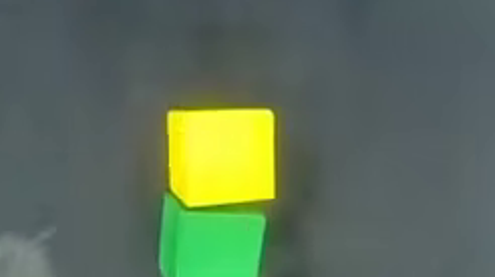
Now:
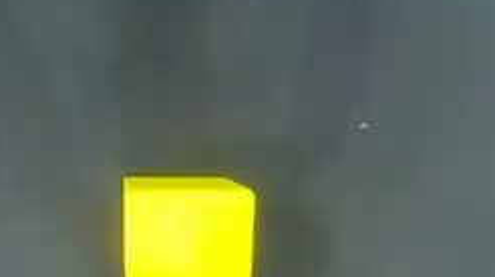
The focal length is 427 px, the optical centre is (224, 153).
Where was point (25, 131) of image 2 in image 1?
[87, 62]
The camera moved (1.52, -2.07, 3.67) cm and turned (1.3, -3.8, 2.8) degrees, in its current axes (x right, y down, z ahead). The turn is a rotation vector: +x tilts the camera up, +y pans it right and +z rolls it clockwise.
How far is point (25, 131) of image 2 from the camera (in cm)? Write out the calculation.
In image 1: (87, 62)
Lens distortion: too large to triangulate
Depth by eye: about 10.9 cm
